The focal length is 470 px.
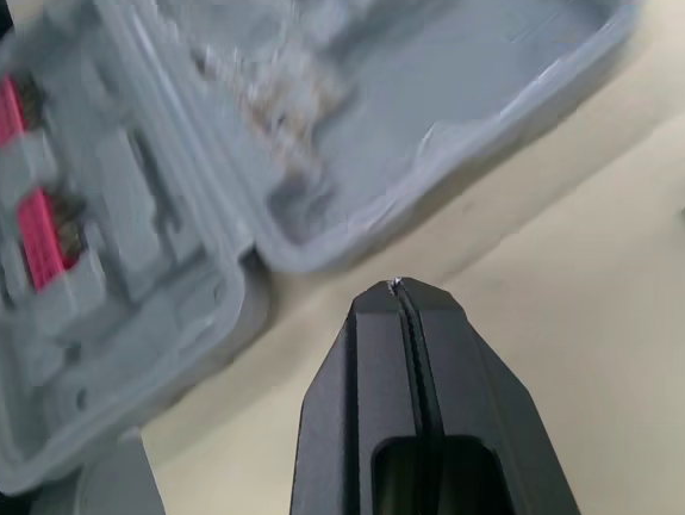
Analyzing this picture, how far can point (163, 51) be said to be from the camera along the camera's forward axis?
0.180 meters

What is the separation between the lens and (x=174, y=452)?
166 millimetres

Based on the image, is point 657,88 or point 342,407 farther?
point 657,88

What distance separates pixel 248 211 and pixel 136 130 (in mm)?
77

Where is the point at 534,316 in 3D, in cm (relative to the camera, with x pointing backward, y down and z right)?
(-13.3, 1.7, 5.5)

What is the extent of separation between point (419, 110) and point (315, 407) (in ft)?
0.389

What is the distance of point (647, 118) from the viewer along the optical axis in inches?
5.21

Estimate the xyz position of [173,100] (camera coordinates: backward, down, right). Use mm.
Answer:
(-169, -57, -61)

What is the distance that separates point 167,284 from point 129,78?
9.6 centimetres

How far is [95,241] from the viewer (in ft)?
0.591

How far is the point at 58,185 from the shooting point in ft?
0.650

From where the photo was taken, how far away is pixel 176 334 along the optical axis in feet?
0.552

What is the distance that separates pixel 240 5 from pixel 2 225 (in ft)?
0.476

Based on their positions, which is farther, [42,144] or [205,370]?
[42,144]

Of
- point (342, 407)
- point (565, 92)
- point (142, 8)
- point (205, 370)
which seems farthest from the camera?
point (142, 8)

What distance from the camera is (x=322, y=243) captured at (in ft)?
0.438

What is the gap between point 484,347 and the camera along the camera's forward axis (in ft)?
0.233

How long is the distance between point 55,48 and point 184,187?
0.140 m

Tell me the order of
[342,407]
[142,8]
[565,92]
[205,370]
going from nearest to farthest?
[342,407] → [565,92] → [205,370] → [142,8]

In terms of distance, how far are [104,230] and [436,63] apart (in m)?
0.140

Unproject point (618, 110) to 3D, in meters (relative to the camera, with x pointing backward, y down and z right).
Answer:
(-0.134, -0.043, 0.081)

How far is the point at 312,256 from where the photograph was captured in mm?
133
